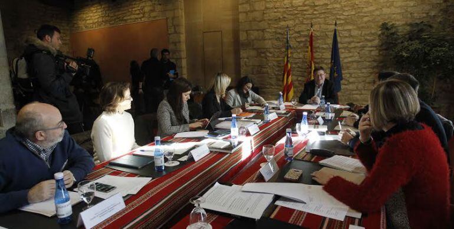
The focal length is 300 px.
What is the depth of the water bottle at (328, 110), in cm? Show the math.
Edge pixels: (328, 102), (328, 119)
True span ≈ 20.6 cm
Span in pixels = 119 − 102 = 17 px
Distance = focal length × true span / span in pixels = 300 × 20.6 / 17 = 363.5 cm
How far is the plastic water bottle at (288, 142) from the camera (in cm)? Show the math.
Edge pixels: (289, 128), (288, 161)
True span ≈ 22.3 cm
Span in pixels = √((289 − 288)² + (161 − 128)²) = 33 px
Distance = focal length × true span / span in pixels = 300 × 22.3 / 33 = 202.7 cm
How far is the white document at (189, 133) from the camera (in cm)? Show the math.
Edge pixels: (174, 135), (207, 133)
True span ≈ 31.6 cm
Span in pixels = √((207 − 174)² + (135 − 133)²) = 33 px
Distance = focal length × true span / span in pixels = 300 × 31.6 / 33 = 287.3 cm
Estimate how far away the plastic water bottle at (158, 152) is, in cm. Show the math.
Edge pixels: (158, 136), (159, 172)
True span ≈ 22.4 cm
Span in pixels = √((159 − 158)² + (172 − 136)²) = 36 px
Distance = focal length × true span / span in pixels = 300 × 22.4 / 36 = 186.7 cm
